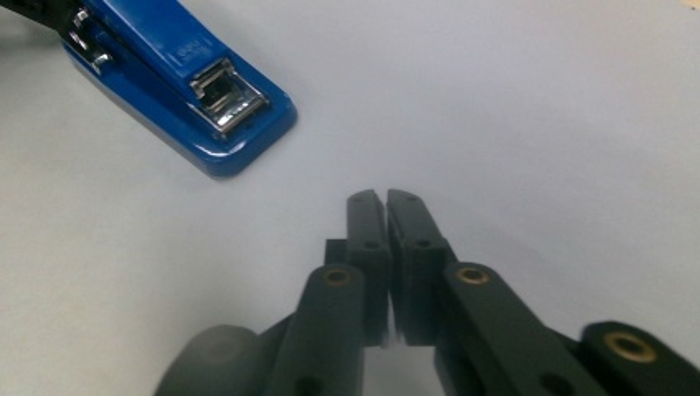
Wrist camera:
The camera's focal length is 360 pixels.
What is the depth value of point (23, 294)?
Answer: approximately 133mm
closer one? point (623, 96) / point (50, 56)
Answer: point (623, 96)
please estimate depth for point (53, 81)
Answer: approximately 186mm
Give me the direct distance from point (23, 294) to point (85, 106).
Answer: approximately 93mm
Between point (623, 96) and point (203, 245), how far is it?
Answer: approximately 195mm
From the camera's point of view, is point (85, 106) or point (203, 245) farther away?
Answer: point (85, 106)
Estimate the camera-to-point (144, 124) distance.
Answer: approximately 167mm
